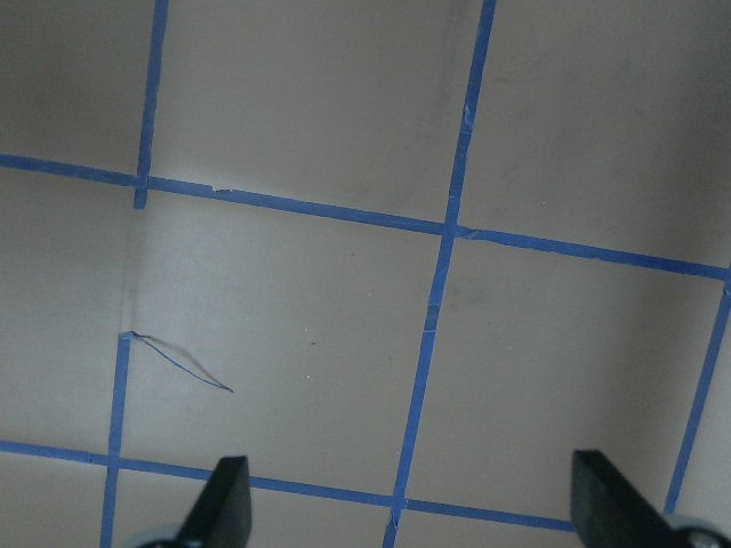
1. How far away from the viewer does the surface at (74, 491) sit? Give it in meters.
0.458 m
2. Roughly how far is the surface at (386, 308) from the surface at (626, 134) in the actual scene? Give it in meters.
0.235 m
3. Is the surface at (386, 308) less than 0.9 m out from the lens?
Yep
4. Quick one: depth of the surface at (411, 372)? Give it in meters.
0.446 m
5. camera to the surface at (103, 363) distance pls
Give it in meters.
0.441 m
6. Let me know the depth of the surface at (626, 134). Give it in meters.
0.419 m
